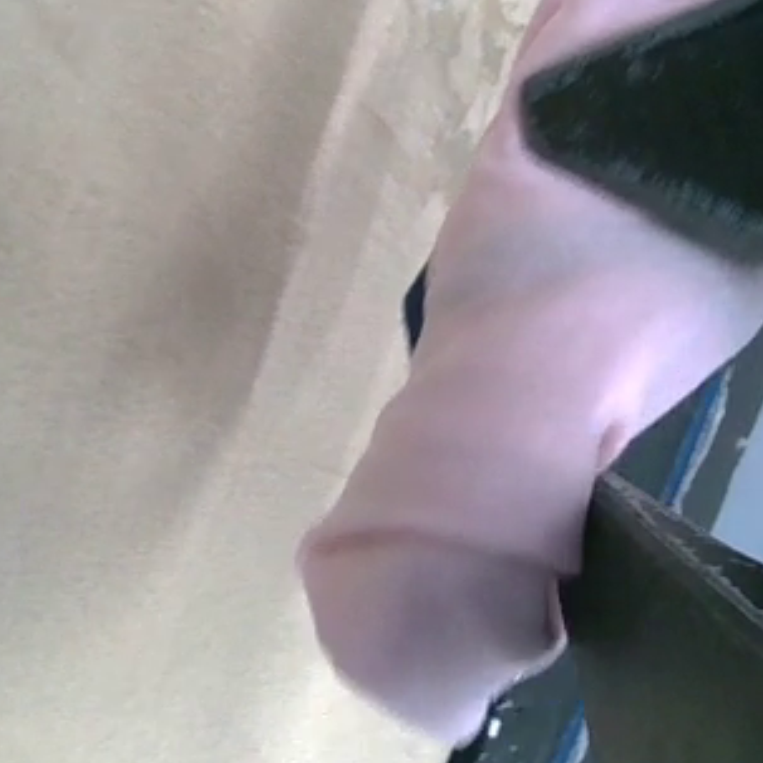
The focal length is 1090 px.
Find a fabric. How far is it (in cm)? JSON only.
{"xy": [525, 348], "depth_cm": 13.6}
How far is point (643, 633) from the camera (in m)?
0.107
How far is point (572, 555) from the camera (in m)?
0.132
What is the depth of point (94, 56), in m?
0.152
